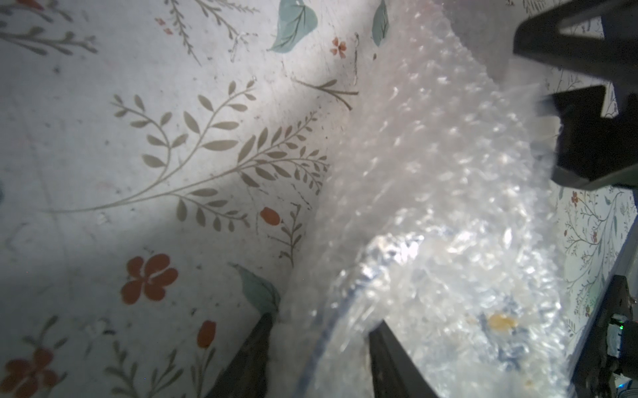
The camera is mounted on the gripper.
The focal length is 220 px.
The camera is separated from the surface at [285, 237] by 0.103 metres.
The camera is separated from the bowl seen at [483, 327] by 0.106 metres.
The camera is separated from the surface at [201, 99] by 0.090 metres.
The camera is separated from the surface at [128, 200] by 0.078 metres.
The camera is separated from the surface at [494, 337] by 0.109 metres.
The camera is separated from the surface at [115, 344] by 0.075 metres.
